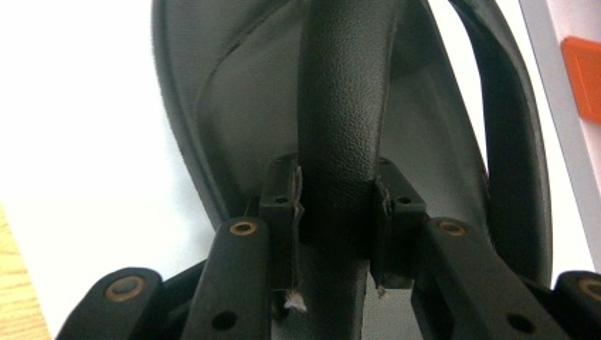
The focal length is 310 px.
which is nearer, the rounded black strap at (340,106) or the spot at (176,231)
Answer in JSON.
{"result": "rounded black strap at (340,106)"}
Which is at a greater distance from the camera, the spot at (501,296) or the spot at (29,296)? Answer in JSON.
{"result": "spot at (29,296)"}
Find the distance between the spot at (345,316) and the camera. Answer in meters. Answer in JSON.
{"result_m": 0.094}
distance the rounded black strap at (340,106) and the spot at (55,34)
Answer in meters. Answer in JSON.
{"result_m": 0.123}
